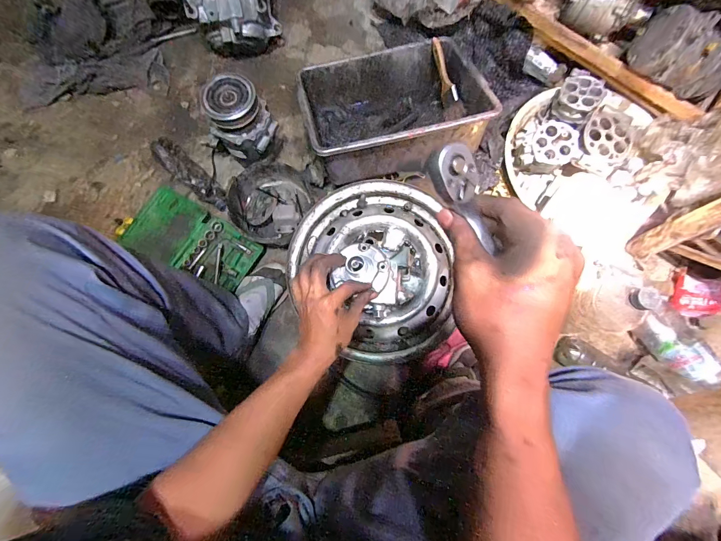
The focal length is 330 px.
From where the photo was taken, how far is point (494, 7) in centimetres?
77.2

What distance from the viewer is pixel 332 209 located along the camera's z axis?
0.689 m

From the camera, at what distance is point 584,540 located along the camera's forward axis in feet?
0.843

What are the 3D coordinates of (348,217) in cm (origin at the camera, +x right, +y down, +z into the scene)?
(-2.4, -10.9, 68.7)

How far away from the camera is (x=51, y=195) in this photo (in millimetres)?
820

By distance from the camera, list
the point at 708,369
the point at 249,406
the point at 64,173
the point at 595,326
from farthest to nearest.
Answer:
the point at 64,173 → the point at 708,369 → the point at 595,326 → the point at 249,406

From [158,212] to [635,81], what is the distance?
1156mm

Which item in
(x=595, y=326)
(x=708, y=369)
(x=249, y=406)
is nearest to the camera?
(x=249, y=406)

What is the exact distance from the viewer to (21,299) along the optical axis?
293 mm

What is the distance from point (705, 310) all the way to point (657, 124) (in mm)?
427

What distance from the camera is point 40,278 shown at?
0.991 feet

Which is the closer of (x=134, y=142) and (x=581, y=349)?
(x=581, y=349)

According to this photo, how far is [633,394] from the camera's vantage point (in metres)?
0.284

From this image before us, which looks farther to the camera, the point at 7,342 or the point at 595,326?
the point at 595,326

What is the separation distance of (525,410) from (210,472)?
30.4cm

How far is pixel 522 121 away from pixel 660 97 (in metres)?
0.278

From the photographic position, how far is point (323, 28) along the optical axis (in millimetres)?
941

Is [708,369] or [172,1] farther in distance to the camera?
[172,1]

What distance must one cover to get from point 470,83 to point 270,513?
84.6cm

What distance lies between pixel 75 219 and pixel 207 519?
0.810 m

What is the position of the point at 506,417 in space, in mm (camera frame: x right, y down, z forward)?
(92, 92, 208)

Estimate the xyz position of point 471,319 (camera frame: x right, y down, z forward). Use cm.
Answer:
(7.3, 3.2, 21.9)

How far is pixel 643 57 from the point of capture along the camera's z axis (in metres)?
0.682
